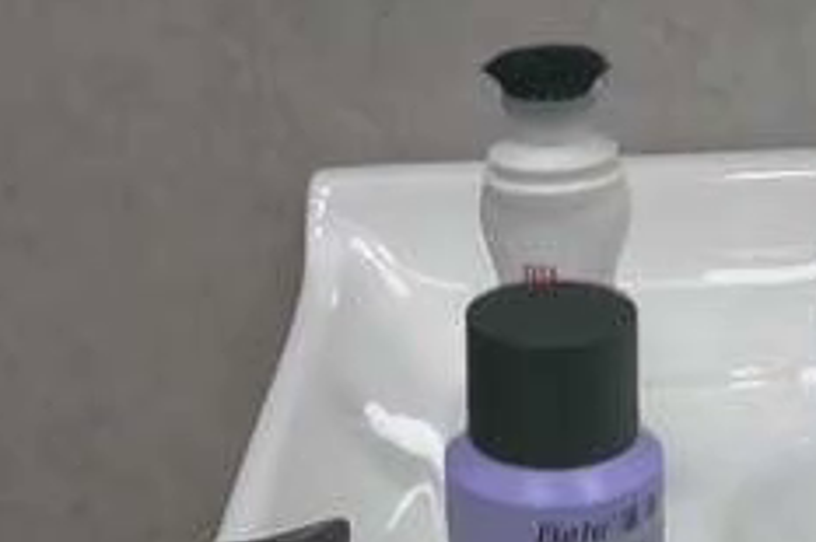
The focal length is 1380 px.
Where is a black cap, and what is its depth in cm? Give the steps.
Pixel: (551, 344)
Opposite edges: (551, 284), (551, 466)
Apparent size = 466 - 284 = 182 px
Actual size: about 3.7 cm
Distance = focal length * actual size / apparent size = 1380 * 3.7 / 182 = 28.1 cm
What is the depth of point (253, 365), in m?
0.599
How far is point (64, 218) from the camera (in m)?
0.571
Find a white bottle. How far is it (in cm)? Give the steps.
Pixel: (558, 197)
Opposite edges: (485, 164), (621, 164)
Apparent size = 621 - 485 = 136 px
Actual size: about 3.9 cm
Distance = focal length * actual size / apparent size = 1380 * 3.9 / 136 = 39.6 cm
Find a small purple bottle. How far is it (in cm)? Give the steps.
Pixel: (558, 466)
Opposite edges: (446, 475), (663, 475)
Apparent size = 663 - 446 = 217 px
Actual size: about 4.3 cm
Distance = focal length * actual size / apparent size = 1380 * 4.3 / 217 = 27.3 cm
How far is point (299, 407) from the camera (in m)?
0.419
